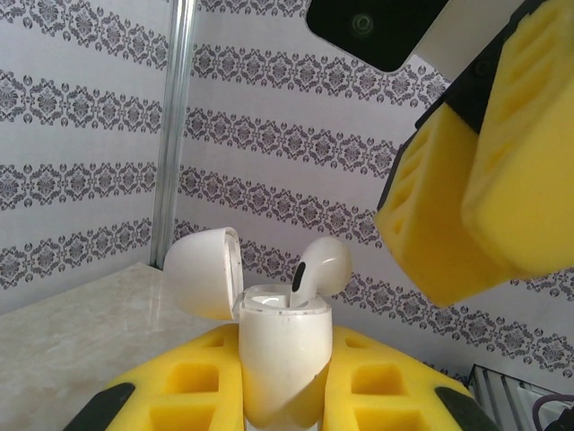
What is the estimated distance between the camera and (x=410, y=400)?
63 mm

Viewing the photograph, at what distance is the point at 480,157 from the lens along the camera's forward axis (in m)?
0.07

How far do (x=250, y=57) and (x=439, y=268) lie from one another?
29.11 inches

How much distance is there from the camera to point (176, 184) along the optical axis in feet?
2.77

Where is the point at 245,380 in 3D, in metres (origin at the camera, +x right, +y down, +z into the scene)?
(-0.007, 0.033, 0.072)

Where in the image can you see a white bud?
(322, 268)

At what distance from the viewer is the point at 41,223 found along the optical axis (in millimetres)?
600

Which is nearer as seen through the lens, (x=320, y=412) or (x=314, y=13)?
(x=320, y=412)

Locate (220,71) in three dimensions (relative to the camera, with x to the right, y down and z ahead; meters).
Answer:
(-0.131, -0.316, 0.756)

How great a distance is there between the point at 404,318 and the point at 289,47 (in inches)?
22.81

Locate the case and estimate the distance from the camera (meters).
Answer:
(280, 351), 0.069 meters

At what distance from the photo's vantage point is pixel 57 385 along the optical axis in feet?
1.46

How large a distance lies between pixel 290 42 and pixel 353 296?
52.4 centimetres

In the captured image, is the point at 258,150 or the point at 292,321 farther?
the point at 258,150

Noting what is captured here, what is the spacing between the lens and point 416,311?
2.227ft

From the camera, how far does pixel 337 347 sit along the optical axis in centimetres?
8.0

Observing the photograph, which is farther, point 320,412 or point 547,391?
point 547,391

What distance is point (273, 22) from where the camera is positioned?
0.70 meters

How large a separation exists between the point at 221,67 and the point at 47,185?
41.3 centimetres
